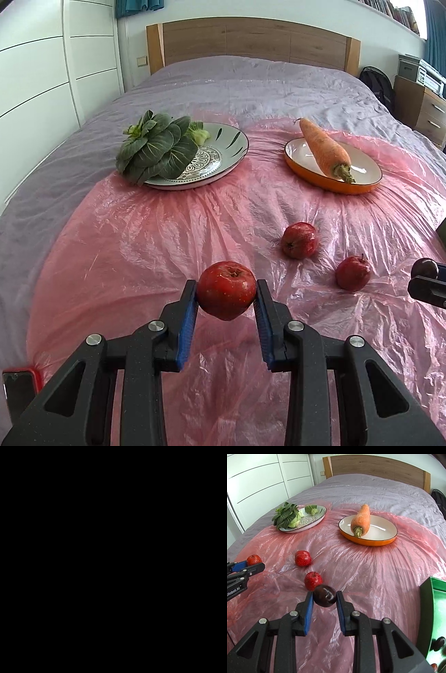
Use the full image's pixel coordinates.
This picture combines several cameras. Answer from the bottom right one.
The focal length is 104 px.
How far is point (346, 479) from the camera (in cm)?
82.0
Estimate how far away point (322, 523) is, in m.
0.32
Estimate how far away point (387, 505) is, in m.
0.38
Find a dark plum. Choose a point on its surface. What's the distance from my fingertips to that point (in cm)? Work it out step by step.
Where the fingertips would meet: pixel (325, 595), depth: about 12.9 cm
Dark plum: pixel (325, 596), depth: about 10.2 cm
Ahead = object depth - fingertip depth = 10.2 - 12.9 = -2.7 cm
Right of the fingertips: about 0.0 cm
Down from the fingertips: about -0.7 cm
Distance = sqrt(ahead^2 + right^2 + down^2) = sqrt((-2.7)^2 + 0.0^2 + (-0.7)^2) = 2.8 cm
